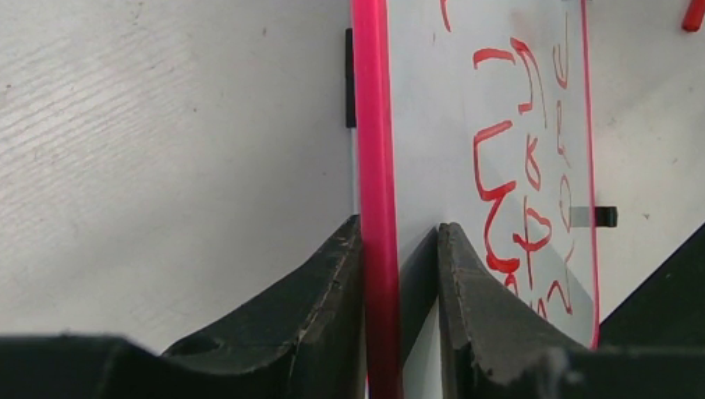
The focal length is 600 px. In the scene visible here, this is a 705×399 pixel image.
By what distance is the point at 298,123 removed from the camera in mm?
313

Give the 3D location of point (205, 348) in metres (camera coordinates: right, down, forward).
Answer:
(-0.017, 0.017, 0.075)

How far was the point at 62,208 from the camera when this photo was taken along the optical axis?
0.905 ft

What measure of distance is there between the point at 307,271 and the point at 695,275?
16.30 inches

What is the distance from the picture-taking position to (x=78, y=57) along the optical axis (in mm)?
277

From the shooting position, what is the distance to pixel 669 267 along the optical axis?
414mm

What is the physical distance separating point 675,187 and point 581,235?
0.148 meters

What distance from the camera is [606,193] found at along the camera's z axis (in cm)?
39.1

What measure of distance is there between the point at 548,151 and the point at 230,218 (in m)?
0.154

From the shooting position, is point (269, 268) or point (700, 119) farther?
point (700, 119)

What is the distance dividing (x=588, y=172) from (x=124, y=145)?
0.820ft

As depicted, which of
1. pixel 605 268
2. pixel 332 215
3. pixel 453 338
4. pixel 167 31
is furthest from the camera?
pixel 605 268

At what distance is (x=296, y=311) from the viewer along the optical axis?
0.294ft

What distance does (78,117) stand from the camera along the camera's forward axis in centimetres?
27.7

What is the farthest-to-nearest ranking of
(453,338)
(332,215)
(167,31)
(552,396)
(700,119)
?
(700,119) > (332,215) > (167,31) > (453,338) > (552,396)

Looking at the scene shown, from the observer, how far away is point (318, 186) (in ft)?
1.041

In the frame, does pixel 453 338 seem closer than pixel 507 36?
Yes

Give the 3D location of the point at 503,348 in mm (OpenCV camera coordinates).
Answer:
(19, 18, 74)

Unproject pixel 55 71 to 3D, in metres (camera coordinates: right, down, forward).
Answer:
(-0.128, -0.056, 0.274)

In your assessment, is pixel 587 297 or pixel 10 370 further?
pixel 587 297

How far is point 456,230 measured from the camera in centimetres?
13.1

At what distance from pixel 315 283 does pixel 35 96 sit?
0.725ft

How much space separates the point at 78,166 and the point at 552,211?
209mm
